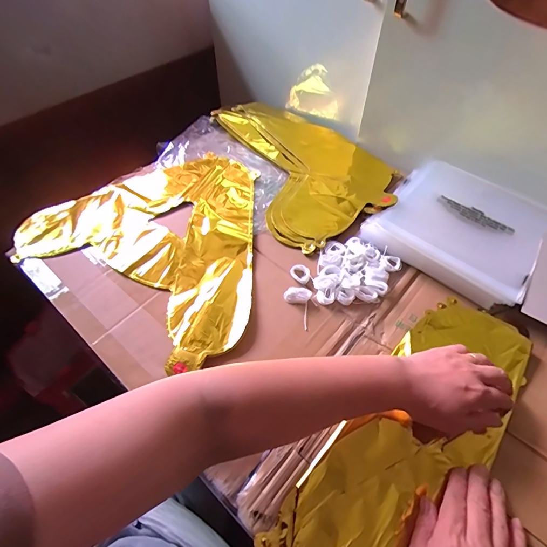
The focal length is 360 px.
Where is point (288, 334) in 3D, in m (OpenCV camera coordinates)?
(0.020, 0.078, 0.460)

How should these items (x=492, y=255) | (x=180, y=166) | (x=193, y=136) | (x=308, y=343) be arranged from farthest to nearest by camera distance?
1. (x=193, y=136)
2. (x=180, y=166)
3. (x=492, y=255)
4. (x=308, y=343)

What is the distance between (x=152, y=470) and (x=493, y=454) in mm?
348

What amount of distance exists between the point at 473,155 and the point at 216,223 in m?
0.461

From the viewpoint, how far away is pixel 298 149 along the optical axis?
0.716 metres

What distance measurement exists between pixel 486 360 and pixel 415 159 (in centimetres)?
38.7

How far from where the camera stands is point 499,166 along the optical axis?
0.618 m

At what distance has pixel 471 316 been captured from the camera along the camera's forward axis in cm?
47.1

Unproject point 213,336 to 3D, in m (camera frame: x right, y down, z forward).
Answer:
(-0.076, 0.080, 0.449)

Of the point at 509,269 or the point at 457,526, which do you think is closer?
the point at 457,526

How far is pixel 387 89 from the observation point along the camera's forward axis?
608 mm

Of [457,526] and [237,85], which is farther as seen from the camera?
[237,85]

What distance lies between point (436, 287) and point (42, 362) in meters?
1.087

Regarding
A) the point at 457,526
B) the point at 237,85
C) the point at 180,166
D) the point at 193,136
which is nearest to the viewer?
the point at 457,526

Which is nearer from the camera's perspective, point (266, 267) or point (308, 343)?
point (308, 343)

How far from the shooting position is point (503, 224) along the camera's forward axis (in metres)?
0.548

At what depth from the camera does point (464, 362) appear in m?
0.381

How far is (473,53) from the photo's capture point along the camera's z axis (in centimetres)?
53.7

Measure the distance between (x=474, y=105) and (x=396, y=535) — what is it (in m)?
0.615

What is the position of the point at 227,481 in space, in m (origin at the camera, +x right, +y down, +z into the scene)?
(-0.048, 0.215, 0.368)

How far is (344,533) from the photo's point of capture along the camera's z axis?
0.338 metres

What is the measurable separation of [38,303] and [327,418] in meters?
0.748

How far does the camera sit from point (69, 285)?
51.6cm
